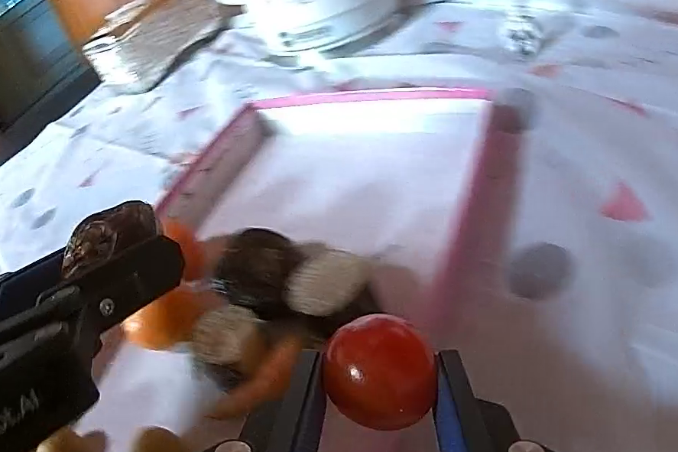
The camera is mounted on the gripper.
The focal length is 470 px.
Prompt: If a torch held at the camera lights two identical objects, which ends up lit more strongly, the carrot or the red tomato at (381, 373)?
(a) the red tomato (b) the carrot
Response: a

Prompt: If the carrot were slid straight toward the red tomato at (381, 373), would it move left or right across the image?
(a) left (b) right
Response: b

Prompt: To set a block down between the carrot and the red tomato at (381, 373) in the image, which side of the carrot should it go on, right or left?
(a) right (b) left
Response: a

Prompt: If the camera faces along -z, as in OpenGL, which would have the smaller z coordinate, the carrot or the red tomato at (381, 373)?
(a) the carrot (b) the red tomato
Response: a

